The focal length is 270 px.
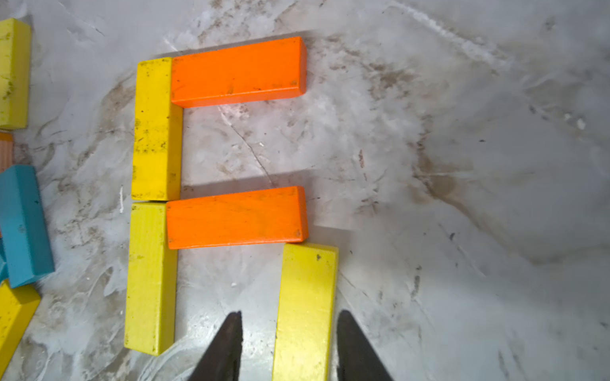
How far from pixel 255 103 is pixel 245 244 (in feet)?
0.271

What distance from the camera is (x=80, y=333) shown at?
0.202 m

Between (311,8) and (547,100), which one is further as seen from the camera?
(311,8)

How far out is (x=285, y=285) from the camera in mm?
147

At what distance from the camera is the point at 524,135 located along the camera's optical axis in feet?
0.440

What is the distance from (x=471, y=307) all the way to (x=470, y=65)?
0.114 meters

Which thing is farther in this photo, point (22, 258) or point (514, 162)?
point (22, 258)

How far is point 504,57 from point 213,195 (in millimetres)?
177

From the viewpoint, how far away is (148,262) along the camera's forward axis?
170 millimetres

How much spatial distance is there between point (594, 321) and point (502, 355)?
40 millimetres

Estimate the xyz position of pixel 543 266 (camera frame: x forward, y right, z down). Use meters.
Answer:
(0.132, 0.110, 0.032)

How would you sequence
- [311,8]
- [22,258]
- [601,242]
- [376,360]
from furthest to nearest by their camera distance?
[22,258] → [311,8] → [601,242] → [376,360]

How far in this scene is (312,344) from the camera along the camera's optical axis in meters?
0.143

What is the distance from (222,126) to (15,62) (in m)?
0.212

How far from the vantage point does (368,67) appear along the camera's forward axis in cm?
15.2

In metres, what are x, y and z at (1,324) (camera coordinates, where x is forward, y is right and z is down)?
(0.205, -0.242, 0.100)

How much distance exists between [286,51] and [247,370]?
7.07 inches

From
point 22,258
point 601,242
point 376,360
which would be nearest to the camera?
point 376,360

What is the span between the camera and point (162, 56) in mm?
187

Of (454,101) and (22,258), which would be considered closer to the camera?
(454,101)

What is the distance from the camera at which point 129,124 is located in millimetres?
194

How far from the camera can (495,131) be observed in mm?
137

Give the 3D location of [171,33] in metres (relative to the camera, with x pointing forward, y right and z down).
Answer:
(0.186, -0.099, -0.108)
